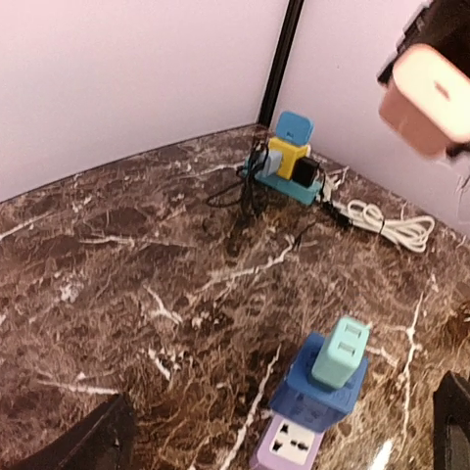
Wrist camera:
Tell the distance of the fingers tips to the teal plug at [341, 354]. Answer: 5.3 inches
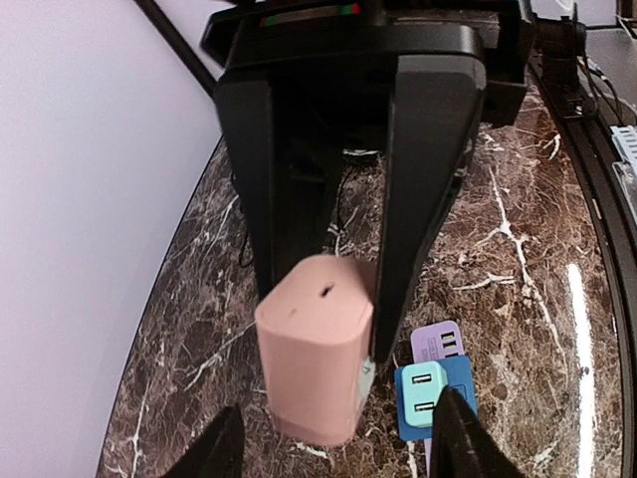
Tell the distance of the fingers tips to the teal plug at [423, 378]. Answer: 4.9 inches
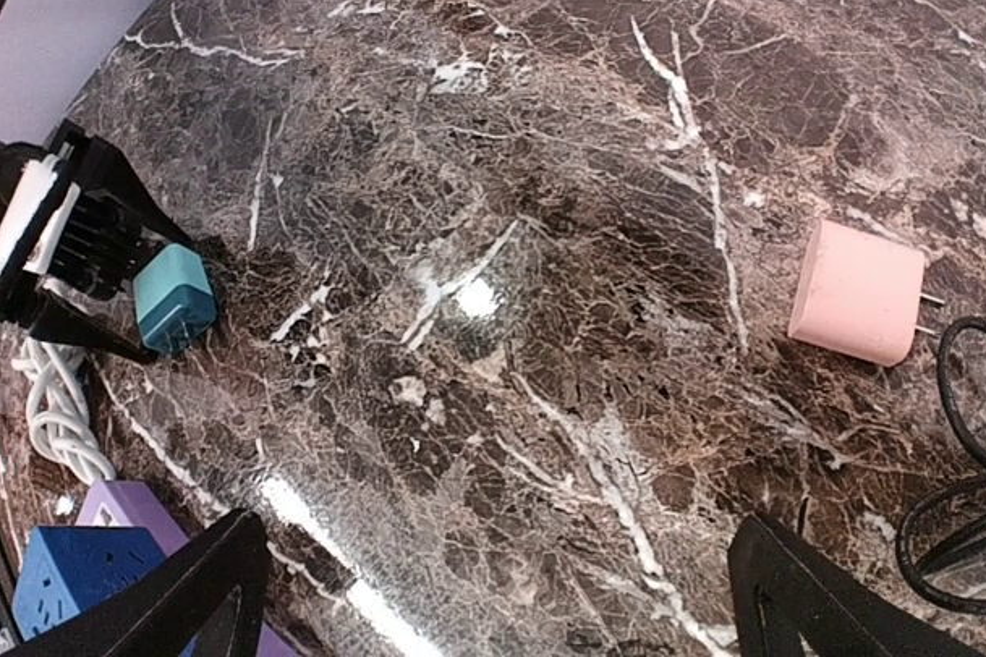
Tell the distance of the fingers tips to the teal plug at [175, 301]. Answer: 8.9 inches
